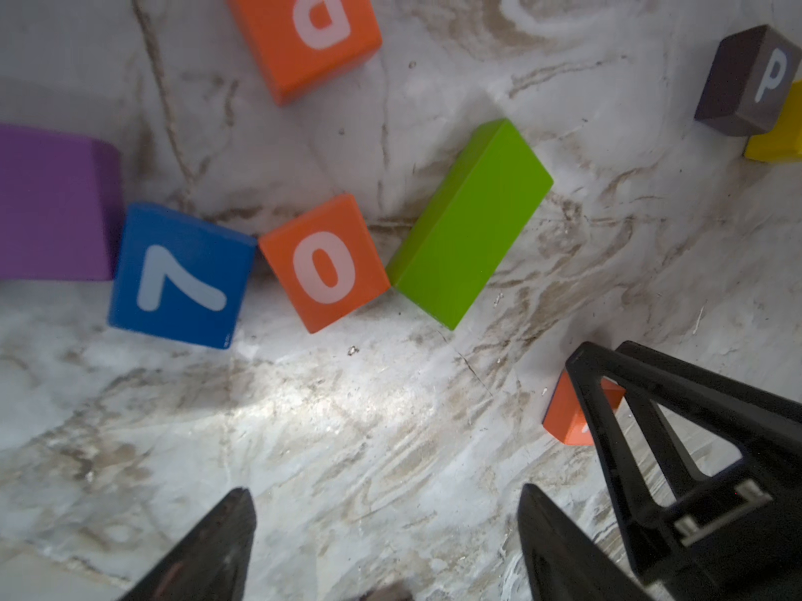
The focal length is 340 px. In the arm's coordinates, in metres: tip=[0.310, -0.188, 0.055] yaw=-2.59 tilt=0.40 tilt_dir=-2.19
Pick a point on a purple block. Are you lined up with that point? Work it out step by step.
Purple block: pixel (14, 198)
Where the gripper would land: (346, 414)
Error right in the picture ≈ -0.073 m
Error up in the picture ≈ 0.078 m
Picture right, in the arm's axes = (cos(yaw), sin(yaw)) = (cos(-2.59), sin(-2.59)) = (-0.852, -0.524)
Picture up, in the arm's axes = (-sin(yaw), cos(yaw)) = (0.524, -0.852)
Move = error right · picture right + error up · picture up = -0.073 · (-0.852, -0.524) + 0.078 · (0.524, -0.852) = (0.103, -0.028) m
Target = tip + move = (0.310, -0.188) + (0.103, -0.028) = (0.413, -0.216) m
Distance to move = √(0.103² + (-0.028)²) = 0.107 m
Lined up (within 0.02 m)? 0.107 ≥ 0.02, so no
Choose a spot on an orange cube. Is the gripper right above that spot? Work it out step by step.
Orange cube: pixel (305, 41)
Where the gripper would land: (346, 414)
Error right in the picture ≈ -0.010 m
Error up in the picture ≈ 0.110 m
Picture right, in the arm's axes = (cos(yaw), sin(yaw)) = (cos(-2.59), sin(-2.59)) = (-0.852, -0.524)
Picture up, in the arm's axes = (-sin(yaw), cos(yaw)) = (0.524, -0.852)
Move = error right · picture right + error up · picture up = -0.010 · (-0.852, -0.524) + 0.110 · (0.524, -0.852) = (0.066, -0.088) m
Target = tip + move = (0.310, -0.188) + (0.066, -0.088) = (0.376, -0.276) m
Distance to move = √(0.066² + (-0.088)²) = 0.110 m
Lined up (within 0.02 m)? 0.110 ≥ 0.02, so no
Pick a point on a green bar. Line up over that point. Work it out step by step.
Green bar: pixel (470, 225)
Where the gripper would land: (346, 414)
Error right in the picture ≈ 0.040 m
Error up in the picture ≈ 0.068 m
Picture right, in the arm's axes = (cos(yaw), sin(yaw)) = (cos(-2.59), sin(-2.59)) = (-0.852, -0.524)
Picture up, in the arm's axes = (-sin(yaw), cos(yaw)) = (0.524, -0.852)
Move = error right · picture right + error up · picture up = 0.040 · (-0.852, -0.524) + 0.068 · (0.524, -0.852) = (0.002, -0.079) m
Target = tip + move = (0.310, -0.188) + (0.002, -0.079) = (0.312, -0.267) m
Distance to move = √(0.002² + (-0.079)²) = 0.079 m
Lined up to begin with (within 0.02 m)? 0.079 ≥ 0.02, so no
